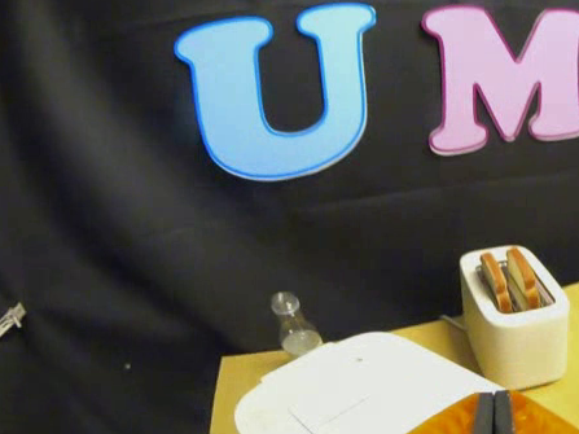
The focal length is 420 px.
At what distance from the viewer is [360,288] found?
799 millimetres

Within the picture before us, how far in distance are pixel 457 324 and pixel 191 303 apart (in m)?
0.53

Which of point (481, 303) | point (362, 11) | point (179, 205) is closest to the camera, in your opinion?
point (481, 303)

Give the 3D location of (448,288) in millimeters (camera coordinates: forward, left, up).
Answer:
(805, -324, -172)

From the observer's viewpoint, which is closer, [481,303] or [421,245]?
[481,303]

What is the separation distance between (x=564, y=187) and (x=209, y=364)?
89.2 centimetres

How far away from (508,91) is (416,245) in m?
0.38

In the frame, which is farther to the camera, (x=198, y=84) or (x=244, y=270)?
(x=244, y=270)

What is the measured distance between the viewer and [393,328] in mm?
836

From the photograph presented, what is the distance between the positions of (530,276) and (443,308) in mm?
367

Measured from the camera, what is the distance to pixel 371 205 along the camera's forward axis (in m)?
0.73

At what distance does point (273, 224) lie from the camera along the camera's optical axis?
745 mm

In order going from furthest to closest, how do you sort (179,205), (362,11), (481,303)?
1. (179,205)
2. (362,11)
3. (481,303)

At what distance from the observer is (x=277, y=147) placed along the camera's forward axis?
696 mm

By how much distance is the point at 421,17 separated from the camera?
0.61 metres

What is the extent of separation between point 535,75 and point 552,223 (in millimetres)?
370

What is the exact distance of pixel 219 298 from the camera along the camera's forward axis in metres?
0.80

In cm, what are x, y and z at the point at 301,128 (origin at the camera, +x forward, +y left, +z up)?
(68.7, -1.3, 16.4)

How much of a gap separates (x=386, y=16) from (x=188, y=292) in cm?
65.9

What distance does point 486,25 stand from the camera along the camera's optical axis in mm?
601

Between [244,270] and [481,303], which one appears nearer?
[481,303]

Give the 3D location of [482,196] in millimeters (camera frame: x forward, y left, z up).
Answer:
(726, -366, 46)

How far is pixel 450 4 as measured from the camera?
0.60 m
